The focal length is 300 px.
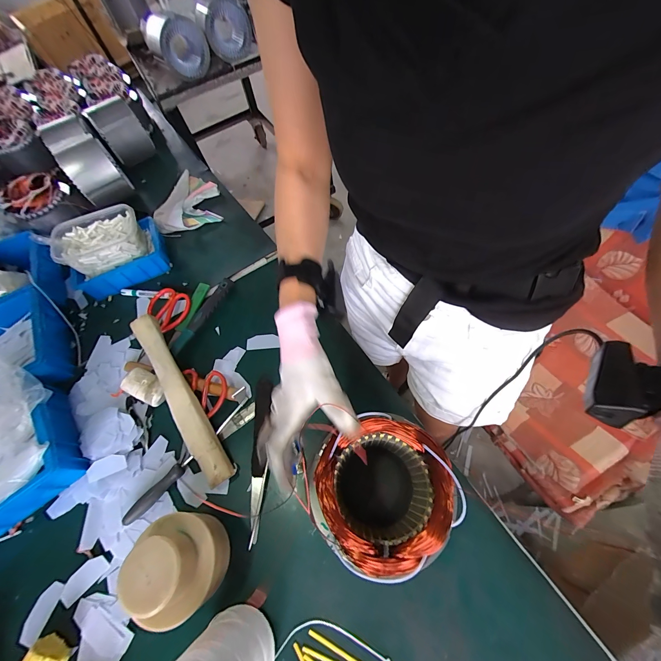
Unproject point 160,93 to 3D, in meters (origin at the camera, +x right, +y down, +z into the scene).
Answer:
(-0.565, -0.786, 0.980)

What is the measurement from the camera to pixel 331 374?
0.298 meters

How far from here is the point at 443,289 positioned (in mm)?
327

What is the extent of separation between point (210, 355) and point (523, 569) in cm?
58.8

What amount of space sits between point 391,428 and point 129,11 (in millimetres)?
1775

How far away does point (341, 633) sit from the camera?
1.230 ft

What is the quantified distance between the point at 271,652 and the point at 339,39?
1.987 feet

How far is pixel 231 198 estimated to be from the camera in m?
0.804

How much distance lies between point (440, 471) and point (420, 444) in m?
0.032

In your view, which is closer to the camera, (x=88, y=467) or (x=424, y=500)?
(x=424, y=500)

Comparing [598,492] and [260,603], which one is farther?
[598,492]

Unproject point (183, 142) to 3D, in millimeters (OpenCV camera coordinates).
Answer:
(-510, -650, 1022)

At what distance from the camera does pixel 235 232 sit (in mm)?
734

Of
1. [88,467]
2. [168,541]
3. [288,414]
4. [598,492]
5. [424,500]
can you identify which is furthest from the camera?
[598,492]

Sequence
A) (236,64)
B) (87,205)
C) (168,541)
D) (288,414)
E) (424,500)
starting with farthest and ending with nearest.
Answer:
(236,64) > (87,205) > (424,500) > (168,541) > (288,414)

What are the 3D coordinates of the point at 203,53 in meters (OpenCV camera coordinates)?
(-0.428, -0.935, 0.995)

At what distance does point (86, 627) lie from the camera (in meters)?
0.396

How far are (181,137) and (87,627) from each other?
4.139 feet

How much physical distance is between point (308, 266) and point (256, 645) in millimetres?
437

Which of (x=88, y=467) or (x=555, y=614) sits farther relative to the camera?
(x=88, y=467)

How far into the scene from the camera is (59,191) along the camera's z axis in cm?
71.4

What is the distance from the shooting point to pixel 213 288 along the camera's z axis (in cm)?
64.4

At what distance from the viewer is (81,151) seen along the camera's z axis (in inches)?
31.29
